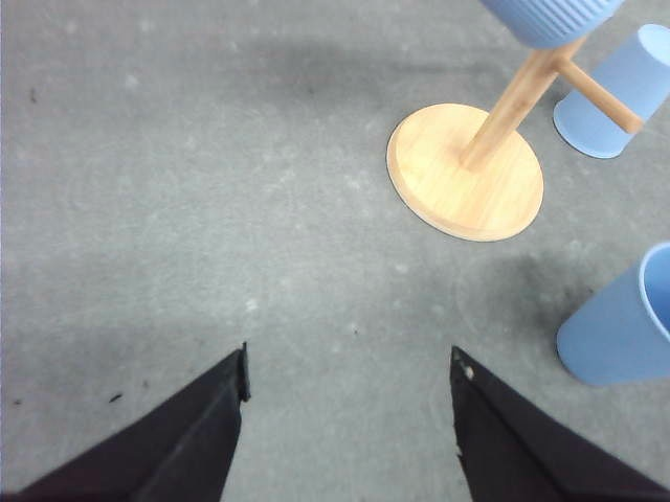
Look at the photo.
Are the camera and the surface at 372,484 separated by more than 0.16 meters?
Yes.
Are the camera and the surface at 60,114 separated by more than 0.2 meters?
Yes.
Are the camera and the surface at 314,419 separated by more than 0.7 meters?
No.
